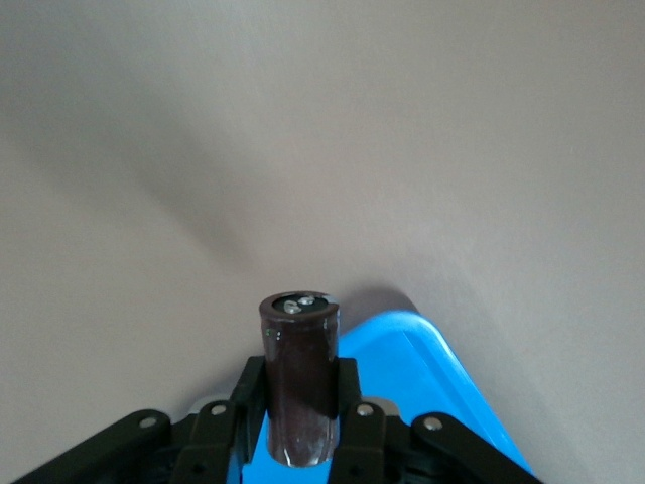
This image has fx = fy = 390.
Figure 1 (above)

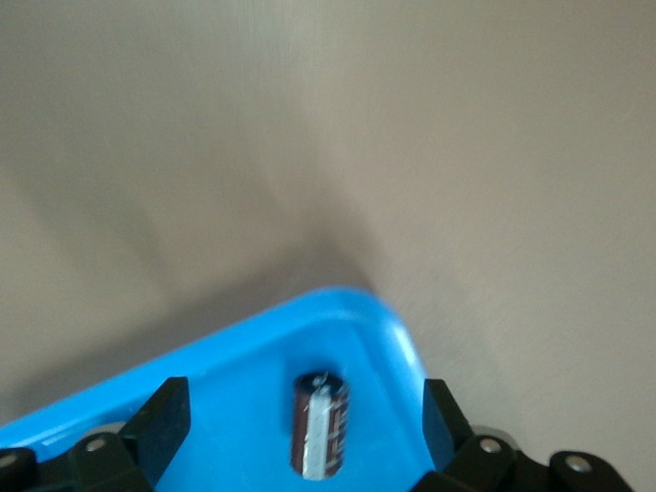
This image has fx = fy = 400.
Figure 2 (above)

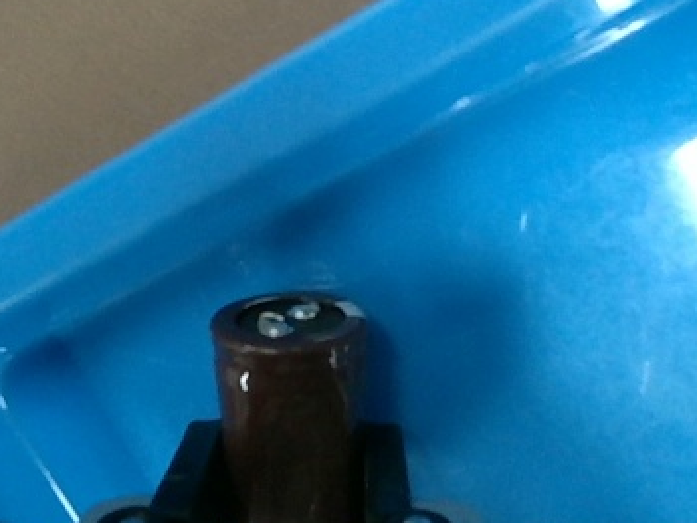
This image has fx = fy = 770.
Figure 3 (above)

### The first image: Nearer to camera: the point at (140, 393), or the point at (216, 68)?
The point at (216, 68)

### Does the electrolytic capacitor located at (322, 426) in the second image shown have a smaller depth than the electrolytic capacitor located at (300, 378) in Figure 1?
No

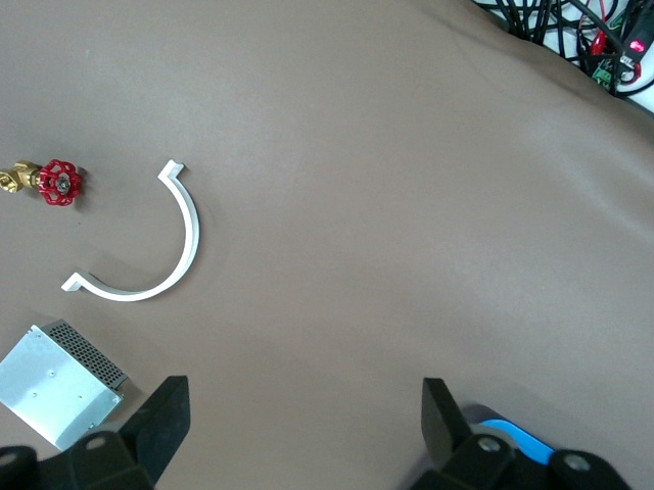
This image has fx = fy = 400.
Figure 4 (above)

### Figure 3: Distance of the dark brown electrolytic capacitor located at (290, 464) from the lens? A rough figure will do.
About 0.14m

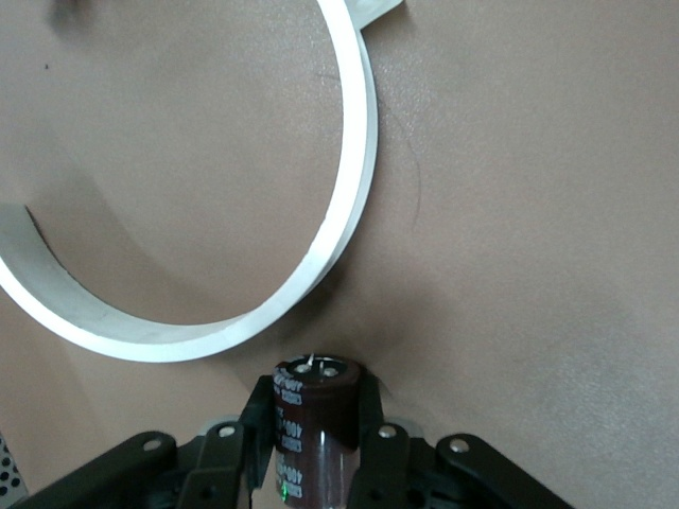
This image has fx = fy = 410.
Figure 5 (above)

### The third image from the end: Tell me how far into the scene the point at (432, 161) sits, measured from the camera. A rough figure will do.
About 0.15m

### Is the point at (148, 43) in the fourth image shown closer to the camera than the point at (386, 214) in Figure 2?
No

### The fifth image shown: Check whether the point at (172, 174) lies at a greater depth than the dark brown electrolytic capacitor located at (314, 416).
Yes

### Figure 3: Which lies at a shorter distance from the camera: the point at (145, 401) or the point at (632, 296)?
The point at (632, 296)

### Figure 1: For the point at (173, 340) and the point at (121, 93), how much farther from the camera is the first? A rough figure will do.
About 0.04m

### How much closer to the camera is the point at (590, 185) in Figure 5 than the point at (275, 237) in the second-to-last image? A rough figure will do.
0.33m

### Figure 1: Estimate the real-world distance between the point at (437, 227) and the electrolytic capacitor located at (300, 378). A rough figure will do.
About 0.19m

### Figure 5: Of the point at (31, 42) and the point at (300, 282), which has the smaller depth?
The point at (300, 282)

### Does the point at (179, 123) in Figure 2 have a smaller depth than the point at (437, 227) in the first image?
Yes

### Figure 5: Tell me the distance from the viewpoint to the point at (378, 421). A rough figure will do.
About 0.13m

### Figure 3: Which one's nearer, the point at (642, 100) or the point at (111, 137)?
The point at (642, 100)

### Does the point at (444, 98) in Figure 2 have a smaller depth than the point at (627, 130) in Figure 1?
Yes

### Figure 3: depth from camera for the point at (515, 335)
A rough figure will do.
About 0.15m

